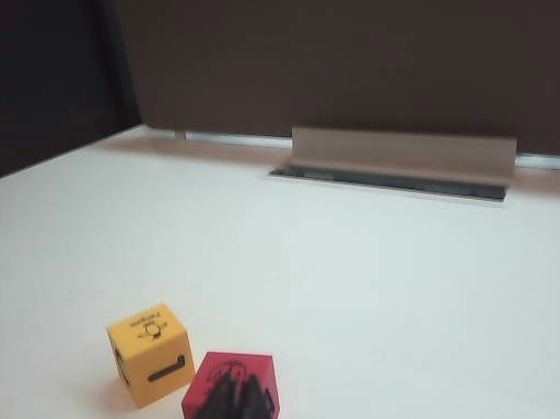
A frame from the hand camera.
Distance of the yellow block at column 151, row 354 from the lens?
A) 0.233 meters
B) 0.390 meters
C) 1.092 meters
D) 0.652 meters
B
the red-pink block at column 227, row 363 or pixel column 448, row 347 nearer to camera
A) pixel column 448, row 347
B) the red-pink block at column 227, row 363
B
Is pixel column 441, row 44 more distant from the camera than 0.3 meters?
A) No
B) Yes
B
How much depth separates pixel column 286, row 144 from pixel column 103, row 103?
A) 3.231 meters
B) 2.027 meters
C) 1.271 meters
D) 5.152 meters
B
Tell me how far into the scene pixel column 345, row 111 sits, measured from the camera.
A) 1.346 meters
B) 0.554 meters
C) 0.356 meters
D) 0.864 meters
D
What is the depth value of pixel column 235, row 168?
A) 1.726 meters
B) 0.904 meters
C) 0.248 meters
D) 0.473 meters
B
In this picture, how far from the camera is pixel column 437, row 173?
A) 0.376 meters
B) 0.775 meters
B
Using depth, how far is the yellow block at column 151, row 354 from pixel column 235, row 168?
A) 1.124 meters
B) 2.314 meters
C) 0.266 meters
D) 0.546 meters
D
